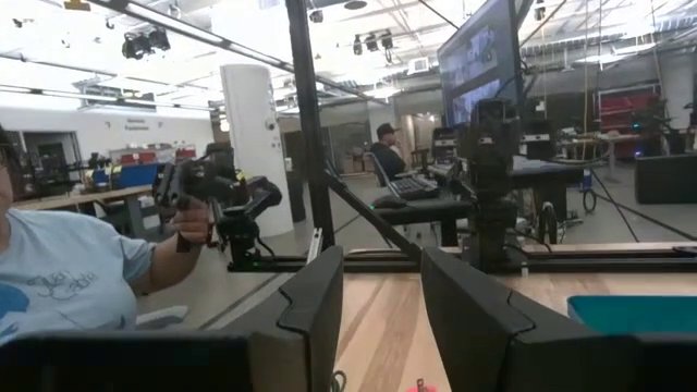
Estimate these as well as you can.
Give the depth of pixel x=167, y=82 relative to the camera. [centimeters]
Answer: 488.4 centimeters
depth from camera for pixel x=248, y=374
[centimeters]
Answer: 3.6 centimeters
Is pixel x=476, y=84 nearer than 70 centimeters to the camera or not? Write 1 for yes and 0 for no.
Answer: 0
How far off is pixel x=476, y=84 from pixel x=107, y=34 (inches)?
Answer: 201.9 inches
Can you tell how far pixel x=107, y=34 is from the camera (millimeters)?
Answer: 4508 millimeters
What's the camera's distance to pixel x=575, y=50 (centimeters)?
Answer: 441.7 centimeters
